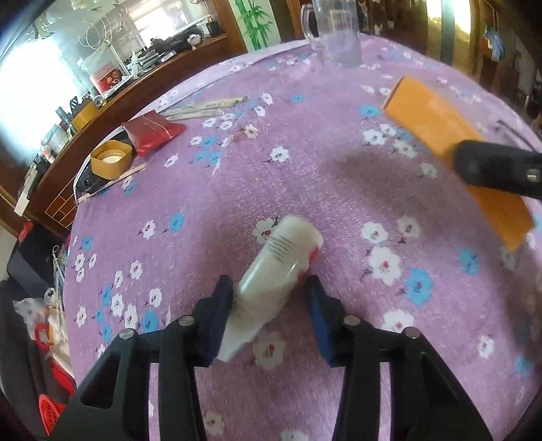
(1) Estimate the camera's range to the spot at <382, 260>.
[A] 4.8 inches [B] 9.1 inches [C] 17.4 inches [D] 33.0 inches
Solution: A
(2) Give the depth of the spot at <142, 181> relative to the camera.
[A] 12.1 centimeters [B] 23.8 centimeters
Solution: B
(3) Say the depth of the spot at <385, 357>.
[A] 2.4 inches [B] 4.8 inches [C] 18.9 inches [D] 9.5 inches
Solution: A
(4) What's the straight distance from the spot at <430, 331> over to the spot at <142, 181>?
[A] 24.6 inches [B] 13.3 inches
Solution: B
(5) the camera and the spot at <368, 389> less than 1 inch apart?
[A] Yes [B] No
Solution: B
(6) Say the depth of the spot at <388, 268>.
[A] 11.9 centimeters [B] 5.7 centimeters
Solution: A
